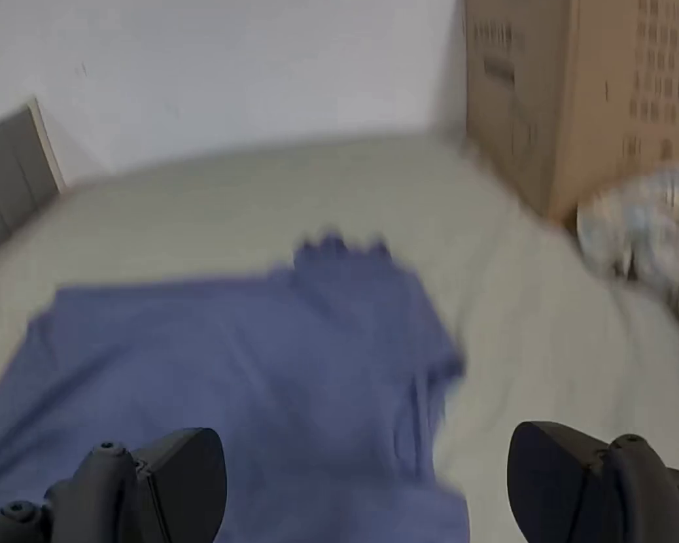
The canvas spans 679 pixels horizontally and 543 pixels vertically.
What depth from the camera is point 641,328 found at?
1.162ft

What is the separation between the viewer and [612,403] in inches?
11.53

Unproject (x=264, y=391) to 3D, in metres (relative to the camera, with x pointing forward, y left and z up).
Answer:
(0.377, 0.080, -0.127)

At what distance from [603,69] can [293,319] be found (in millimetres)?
564

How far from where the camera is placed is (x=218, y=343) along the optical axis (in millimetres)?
441

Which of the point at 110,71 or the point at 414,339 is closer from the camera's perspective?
the point at 414,339

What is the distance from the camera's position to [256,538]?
0.814 feet

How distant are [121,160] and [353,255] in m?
1.086

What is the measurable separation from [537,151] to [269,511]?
2.072 feet

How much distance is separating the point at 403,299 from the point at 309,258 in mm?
163

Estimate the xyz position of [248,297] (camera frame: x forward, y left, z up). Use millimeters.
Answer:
(505, 126, -36)

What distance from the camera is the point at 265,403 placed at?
364mm

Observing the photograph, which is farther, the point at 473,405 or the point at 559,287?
the point at 559,287

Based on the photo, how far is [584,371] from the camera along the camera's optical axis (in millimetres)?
332

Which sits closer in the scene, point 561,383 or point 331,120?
point 561,383

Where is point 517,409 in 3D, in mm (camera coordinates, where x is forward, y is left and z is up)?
(317, -170, -136)

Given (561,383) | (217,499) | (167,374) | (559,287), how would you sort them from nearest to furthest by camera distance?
1. (217,499)
2. (561,383)
3. (167,374)
4. (559,287)

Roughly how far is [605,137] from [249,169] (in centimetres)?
81.6

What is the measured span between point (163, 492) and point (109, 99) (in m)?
1.375

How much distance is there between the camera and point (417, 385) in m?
0.355

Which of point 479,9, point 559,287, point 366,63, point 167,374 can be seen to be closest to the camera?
point 167,374

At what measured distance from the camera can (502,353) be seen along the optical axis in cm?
37.3

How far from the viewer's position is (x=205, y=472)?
0.076 m
